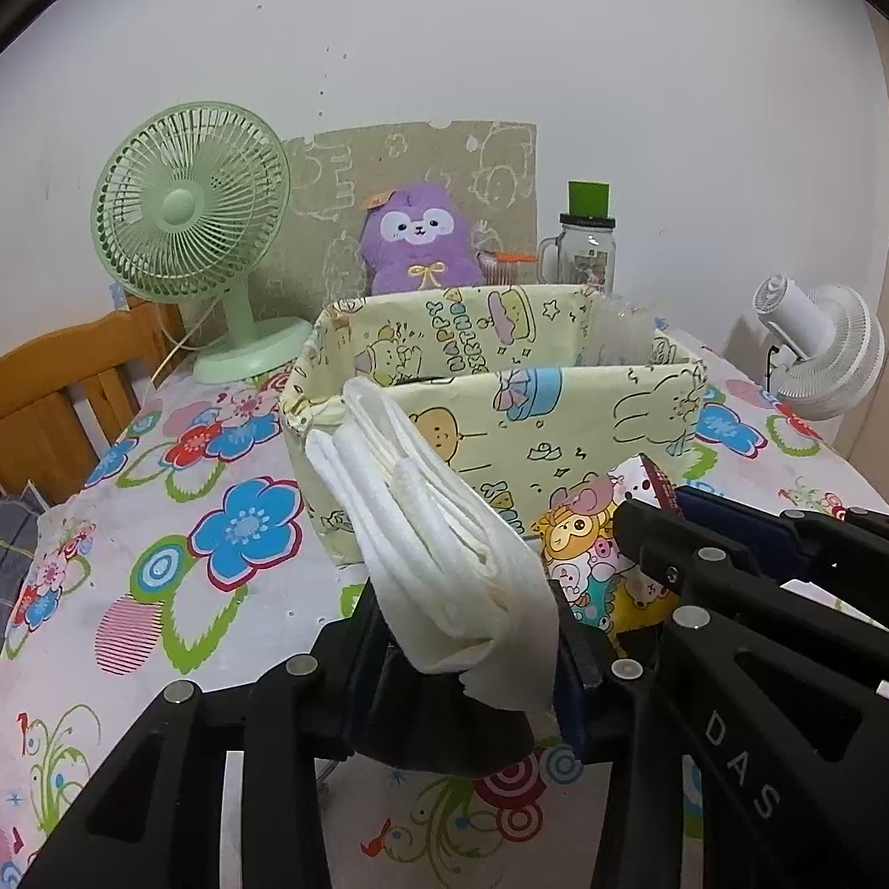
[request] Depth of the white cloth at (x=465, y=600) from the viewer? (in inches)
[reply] Depth: 2.9in.
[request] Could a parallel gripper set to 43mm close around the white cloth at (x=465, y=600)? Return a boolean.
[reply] true
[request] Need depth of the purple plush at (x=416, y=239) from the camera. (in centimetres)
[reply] Close to 44.3cm.
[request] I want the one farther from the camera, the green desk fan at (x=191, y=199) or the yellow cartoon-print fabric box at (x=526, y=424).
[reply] I'd go with the green desk fan.
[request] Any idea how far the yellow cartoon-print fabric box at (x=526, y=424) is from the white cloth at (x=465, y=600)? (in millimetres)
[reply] Around 111mm.
